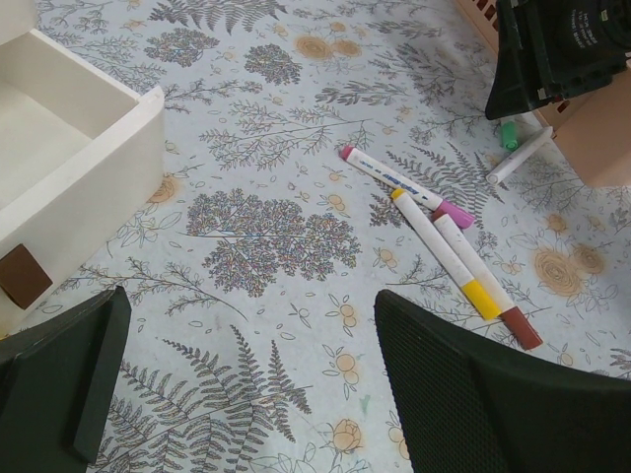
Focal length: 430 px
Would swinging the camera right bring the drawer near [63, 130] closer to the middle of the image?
No
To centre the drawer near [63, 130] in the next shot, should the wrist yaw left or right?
Left
